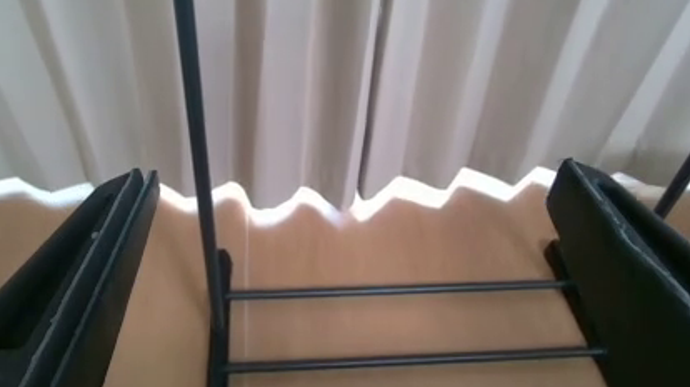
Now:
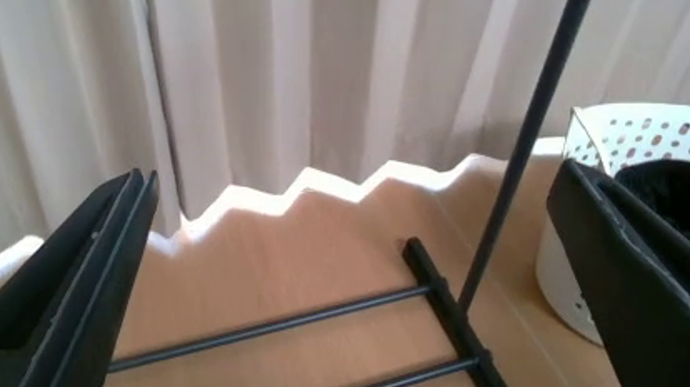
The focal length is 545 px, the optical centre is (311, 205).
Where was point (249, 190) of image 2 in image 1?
[414, 182]
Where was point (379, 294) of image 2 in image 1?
[514, 281]
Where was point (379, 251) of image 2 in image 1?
[522, 246]
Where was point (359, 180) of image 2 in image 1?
[512, 182]
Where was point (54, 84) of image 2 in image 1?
[292, 64]
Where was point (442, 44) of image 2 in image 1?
[615, 71]
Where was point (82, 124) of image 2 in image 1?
[302, 99]
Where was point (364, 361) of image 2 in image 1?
[501, 334]
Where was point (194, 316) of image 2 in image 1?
[359, 270]
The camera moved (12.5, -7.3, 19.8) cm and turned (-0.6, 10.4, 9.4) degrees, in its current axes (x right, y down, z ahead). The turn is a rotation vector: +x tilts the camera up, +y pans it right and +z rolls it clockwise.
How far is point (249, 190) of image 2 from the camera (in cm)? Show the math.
In image 1: (414, 182)
Lens distortion: small
Corrected for the turn = (414, 182) rotated by (0.6, -10.4, -9.4) degrees = (309, 169)
Parallax in x = 309 - 249 = 60 px
Pixels from centre = 309 - 311 = -2 px
Depth = (focal length * move right - pixels from centre * move ahead) / parallax = (545 * 12.5 - (-2) * 19.8) / 60 = (6812.5 - (-39.6)) / 60 = 6852.1 / 60 = 114.2 cm
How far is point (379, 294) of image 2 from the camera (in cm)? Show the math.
In image 1: (514, 281)
Lens distortion: small
Corrected for the turn = (514, 281) rotated by (0.6, -10.4, -9.4) degrees = (416, 247)
Parallax in y = 247 - 294 = -47 px
Pixels from centre = 247 - 205 = 42 px
Depth = (focal length * move down - pixels from centre * move ahead) / parallax = (545 * (-7.3) - 42 * 19.8) / (-47) = (-3978.5 - 831.6) / (-47) = -4810.1 / (-47) = 102.3 cm
